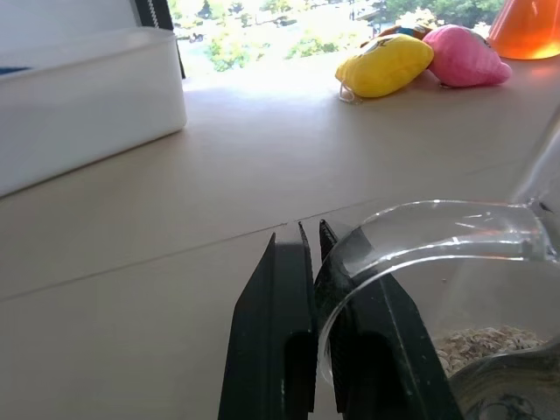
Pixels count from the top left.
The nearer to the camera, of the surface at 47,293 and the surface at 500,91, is the surface at 47,293.
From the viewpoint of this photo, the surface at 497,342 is 13 cm away.
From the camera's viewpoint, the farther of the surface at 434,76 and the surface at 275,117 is the surface at 434,76.
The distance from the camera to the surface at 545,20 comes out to 44 cm.
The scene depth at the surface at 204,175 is 28 cm.
